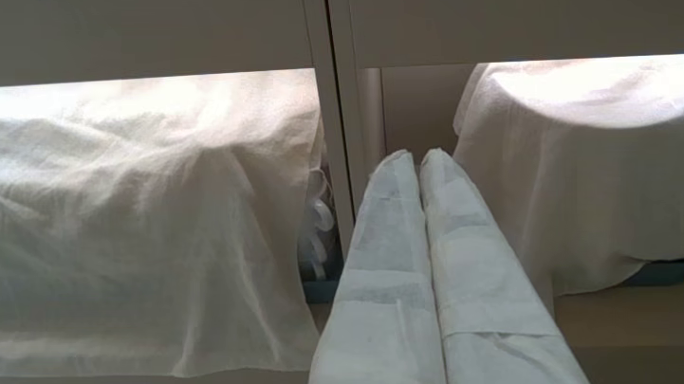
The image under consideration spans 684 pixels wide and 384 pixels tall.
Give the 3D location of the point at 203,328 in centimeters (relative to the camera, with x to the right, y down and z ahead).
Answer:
(-16.9, 16.7, 76.4)

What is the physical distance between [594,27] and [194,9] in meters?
0.295

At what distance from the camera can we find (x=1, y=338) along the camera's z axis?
0.816m

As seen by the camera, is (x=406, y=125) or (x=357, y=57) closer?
(x=357, y=57)

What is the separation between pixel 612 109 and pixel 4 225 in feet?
2.367

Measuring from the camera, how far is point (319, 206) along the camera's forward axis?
744 mm

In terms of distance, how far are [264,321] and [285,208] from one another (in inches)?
5.49

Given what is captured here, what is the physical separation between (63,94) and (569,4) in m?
0.646

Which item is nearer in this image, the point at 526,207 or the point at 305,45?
the point at 305,45

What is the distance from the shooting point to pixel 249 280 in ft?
2.420

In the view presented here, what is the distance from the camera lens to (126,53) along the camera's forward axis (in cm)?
49.4

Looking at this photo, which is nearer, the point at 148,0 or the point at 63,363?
the point at 148,0

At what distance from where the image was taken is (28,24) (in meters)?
0.480

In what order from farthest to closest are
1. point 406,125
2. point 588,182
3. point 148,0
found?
point 406,125 → point 588,182 → point 148,0

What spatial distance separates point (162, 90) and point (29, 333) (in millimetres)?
356

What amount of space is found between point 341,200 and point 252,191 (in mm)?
167

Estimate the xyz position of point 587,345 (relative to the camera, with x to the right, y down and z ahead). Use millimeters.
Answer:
(295, 185, 736)

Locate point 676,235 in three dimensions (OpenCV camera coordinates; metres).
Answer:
(0.395, 0.052, 0.720)

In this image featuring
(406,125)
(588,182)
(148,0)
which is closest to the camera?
(148,0)

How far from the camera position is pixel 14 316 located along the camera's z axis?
0.815 m

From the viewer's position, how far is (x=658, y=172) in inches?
26.47

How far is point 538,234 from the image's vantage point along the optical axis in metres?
0.720

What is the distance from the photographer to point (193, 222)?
2.414 ft
